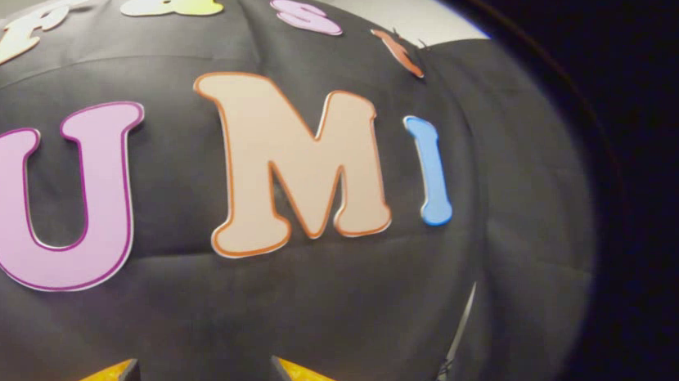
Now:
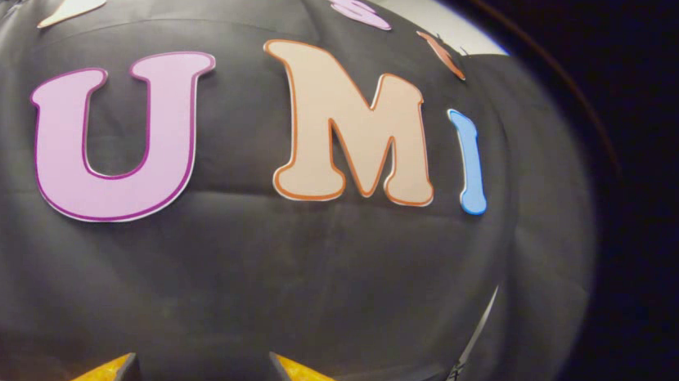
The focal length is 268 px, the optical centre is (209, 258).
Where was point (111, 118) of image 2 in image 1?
[49, 185]
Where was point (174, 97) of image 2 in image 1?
[106, 159]
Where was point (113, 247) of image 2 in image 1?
[72, 314]
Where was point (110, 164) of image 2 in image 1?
[56, 235]
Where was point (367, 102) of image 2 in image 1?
[312, 131]
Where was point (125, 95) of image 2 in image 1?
[59, 158]
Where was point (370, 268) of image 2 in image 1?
[328, 305]
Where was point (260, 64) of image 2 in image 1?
[193, 106]
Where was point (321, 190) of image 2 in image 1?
[264, 242]
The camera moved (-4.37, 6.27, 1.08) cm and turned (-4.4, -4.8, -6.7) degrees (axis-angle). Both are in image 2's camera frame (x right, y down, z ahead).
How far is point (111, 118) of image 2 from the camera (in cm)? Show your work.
Same point in image 1: (49, 185)
Lens distortion: too large to triangulate
Depth by eye ≈ 31.6 cm
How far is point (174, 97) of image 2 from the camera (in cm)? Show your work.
Same point in image 1: (106, 159)
Lens distortion: too large to triangulate
Depth by eye ≈ 30.3 cm
